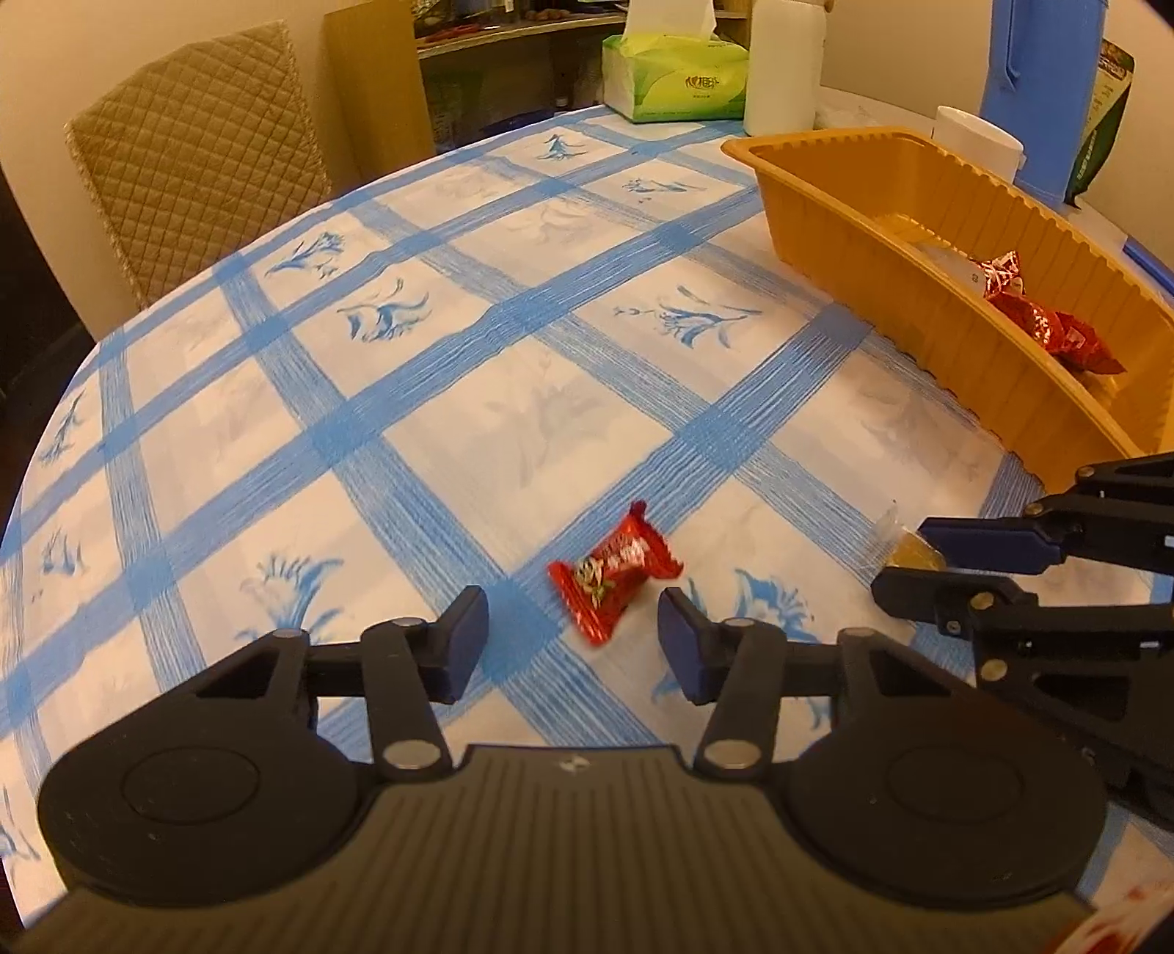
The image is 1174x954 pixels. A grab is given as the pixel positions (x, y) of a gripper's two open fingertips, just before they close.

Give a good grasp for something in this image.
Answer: [[537, 621], [689, 543]]

